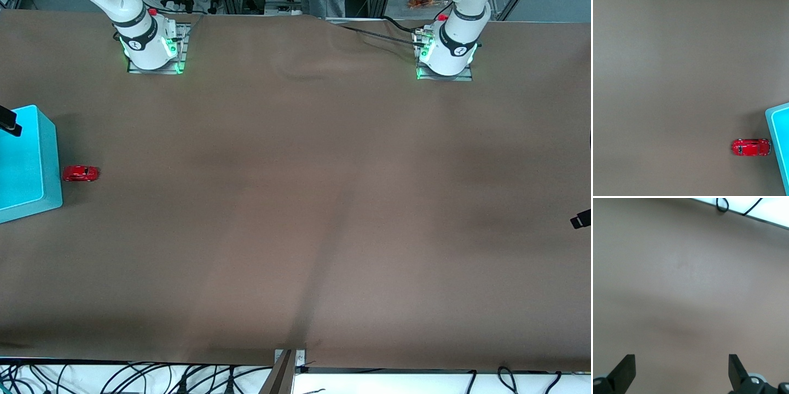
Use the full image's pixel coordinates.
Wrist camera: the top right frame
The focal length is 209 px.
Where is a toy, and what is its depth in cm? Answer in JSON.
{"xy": [751, 146], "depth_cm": 57.3}
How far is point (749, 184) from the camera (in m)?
0.63
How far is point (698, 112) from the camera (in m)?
0.58
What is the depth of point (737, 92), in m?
0.57
